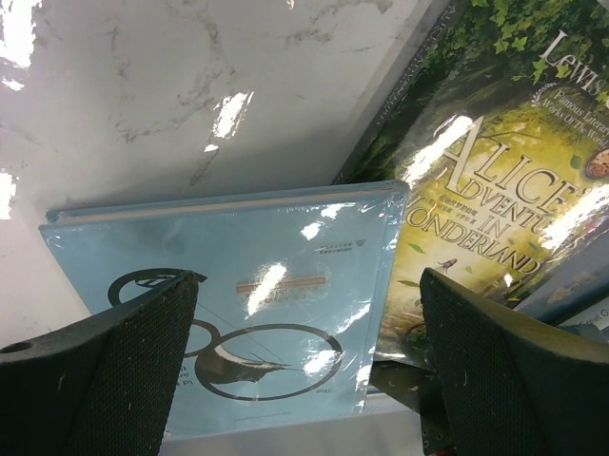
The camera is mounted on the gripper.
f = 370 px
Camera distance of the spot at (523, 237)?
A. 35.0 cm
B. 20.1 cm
B
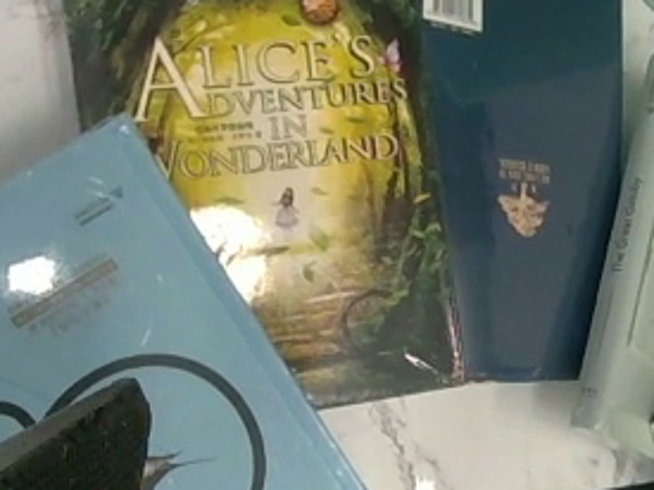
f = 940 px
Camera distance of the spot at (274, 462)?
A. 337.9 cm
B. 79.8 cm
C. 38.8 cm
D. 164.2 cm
C
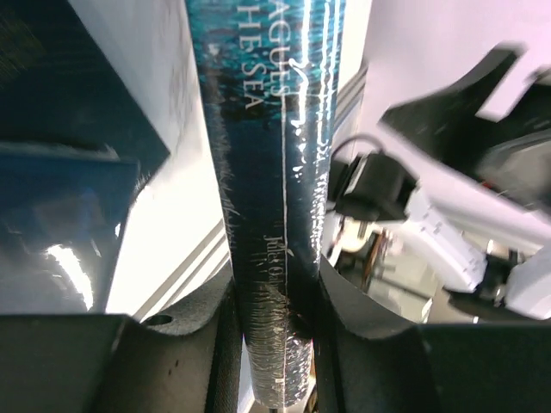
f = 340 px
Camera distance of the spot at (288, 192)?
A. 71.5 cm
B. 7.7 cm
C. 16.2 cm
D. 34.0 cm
B
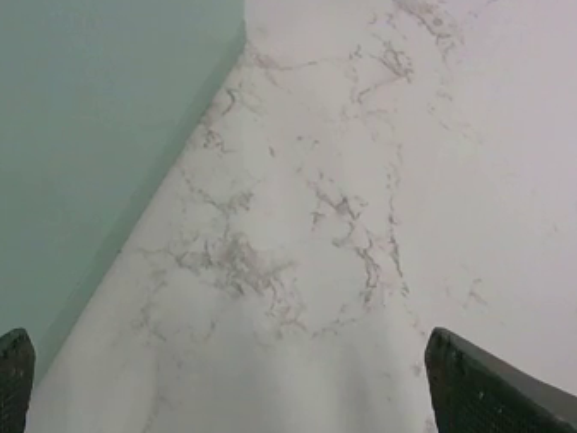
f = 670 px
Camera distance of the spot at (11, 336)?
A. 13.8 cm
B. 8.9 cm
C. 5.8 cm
A
